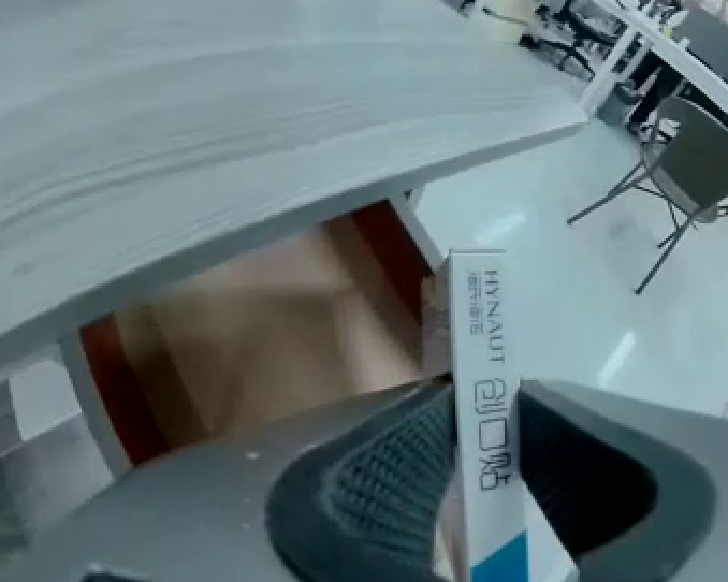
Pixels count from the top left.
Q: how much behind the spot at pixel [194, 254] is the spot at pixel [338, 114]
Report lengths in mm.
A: Along the depth axis, the spot at pixel [338, 114] lies beyond the spot at pixel [194, 254] by 26 mm.
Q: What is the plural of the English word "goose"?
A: Geese
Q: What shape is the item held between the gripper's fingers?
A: A slim rectangular box
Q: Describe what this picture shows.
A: A gripper holds a slim white and blue box with printed text beside an open drawer under a pale tabletop, with a folding chair and other furniture in the background.
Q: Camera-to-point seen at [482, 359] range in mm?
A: In this image, the depth of the point seen at [482, 359] is roughly 105 mm.
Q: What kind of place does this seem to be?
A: It looks like an indoor office or lab with a pale, shiny floor.
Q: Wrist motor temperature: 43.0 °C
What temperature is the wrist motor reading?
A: 43.0 °C
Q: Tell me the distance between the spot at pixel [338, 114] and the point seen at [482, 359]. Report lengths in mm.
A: The vector from the spot at pixel [338, 114] to the point seen at [482, 359] has a length of 102 mm.
